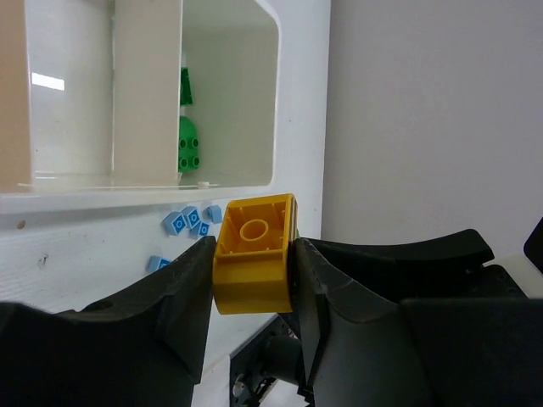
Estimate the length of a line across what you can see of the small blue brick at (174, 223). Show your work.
True size ≈ 2.0 cm
Edges: (166, 231), (183, 216)
Apparent size = √((183 - 166)² + (231 - 216)²) = 23 px
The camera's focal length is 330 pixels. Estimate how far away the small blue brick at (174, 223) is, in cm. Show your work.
Distance from the camera = focal length × true size / apparent size = 330 × 2.0 / 23 = 28.7 cm
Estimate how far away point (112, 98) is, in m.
0.236
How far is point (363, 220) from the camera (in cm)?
70.4
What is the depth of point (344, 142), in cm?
69.9
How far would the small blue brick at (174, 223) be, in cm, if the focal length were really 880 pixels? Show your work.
Distance from the camera = focal length × true size / apparent size = 880 × 2.0 / 23 = 76.5 cm
